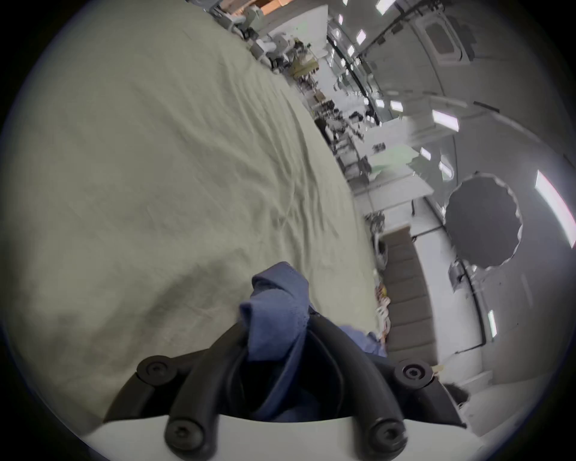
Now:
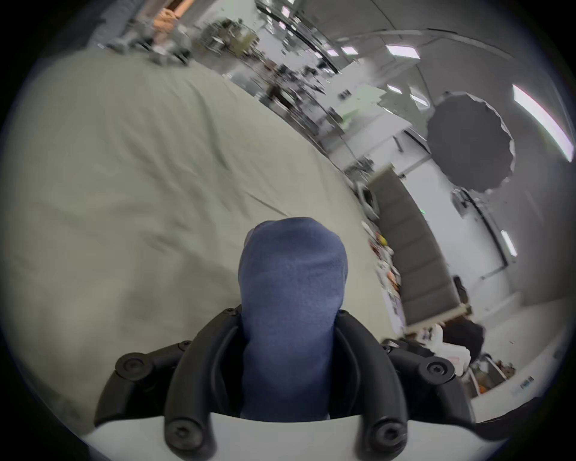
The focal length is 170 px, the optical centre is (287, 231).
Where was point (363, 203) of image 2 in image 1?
[376, 253]
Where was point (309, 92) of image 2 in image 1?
[350, 135]
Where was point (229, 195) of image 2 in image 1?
[315, 207]
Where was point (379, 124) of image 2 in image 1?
[403, 183]
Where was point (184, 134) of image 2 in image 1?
[286, 136]
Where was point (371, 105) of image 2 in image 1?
[401, 163]
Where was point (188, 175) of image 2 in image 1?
[293, 175]
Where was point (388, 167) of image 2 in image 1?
[406, 227]
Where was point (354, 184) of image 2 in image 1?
[371, 233]
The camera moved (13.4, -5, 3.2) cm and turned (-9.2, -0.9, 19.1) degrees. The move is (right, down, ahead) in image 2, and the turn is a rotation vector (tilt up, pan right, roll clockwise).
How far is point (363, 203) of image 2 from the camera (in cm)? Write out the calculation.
In image 1: (376, 253)
Lens distortion: too large to triangulate
Estimated depth ≈ 105.6 cm
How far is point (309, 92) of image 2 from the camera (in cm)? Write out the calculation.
In image 1: (350, 135)
Lens distortion: too large to triangulate
Estimated depth ≈ 306.9 cm
